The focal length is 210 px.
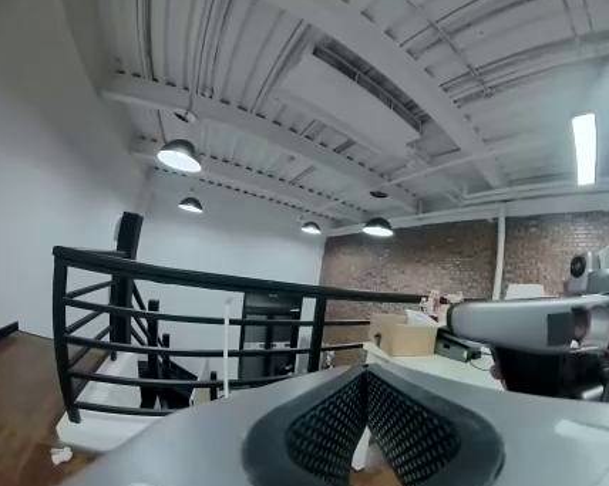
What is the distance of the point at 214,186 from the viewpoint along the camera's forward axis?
625.7 centimetres

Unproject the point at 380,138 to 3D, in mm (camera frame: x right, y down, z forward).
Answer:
(839, -1254, 2304)

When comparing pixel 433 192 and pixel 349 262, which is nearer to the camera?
pixel 433 192

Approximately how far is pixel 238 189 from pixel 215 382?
20.080ft

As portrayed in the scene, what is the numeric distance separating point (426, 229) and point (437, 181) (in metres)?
1.443

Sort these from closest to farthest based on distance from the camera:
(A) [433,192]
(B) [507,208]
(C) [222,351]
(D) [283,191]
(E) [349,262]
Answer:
(C) [222,351]
(B) [507,208]
(A) [433,192]
(D) [283,191]
(E) [349,262]

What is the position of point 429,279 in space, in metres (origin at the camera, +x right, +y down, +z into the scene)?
(2.465, 0.711, 3.756)

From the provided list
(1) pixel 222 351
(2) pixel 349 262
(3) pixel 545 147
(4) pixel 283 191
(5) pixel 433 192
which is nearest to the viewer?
(1) pixel 222 351

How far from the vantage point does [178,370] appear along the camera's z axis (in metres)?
4.725

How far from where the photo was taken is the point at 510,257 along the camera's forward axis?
240.2 centimetres

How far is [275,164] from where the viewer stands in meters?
4.445

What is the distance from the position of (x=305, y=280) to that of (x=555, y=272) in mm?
6697

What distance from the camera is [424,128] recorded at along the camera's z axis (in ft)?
7.524

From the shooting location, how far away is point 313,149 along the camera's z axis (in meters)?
3.256

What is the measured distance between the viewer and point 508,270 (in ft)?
7.807

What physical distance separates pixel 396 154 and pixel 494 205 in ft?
6.850

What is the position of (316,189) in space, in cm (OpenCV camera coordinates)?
(27.8, -134.5, 539.8)

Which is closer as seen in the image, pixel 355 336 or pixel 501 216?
pixel 501 216

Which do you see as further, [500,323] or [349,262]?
[349,262]

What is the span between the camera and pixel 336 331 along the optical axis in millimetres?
6212

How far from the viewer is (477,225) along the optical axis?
10.023 ft

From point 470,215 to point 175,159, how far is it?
15.125 feet

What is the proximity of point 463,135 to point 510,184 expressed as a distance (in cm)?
186.4
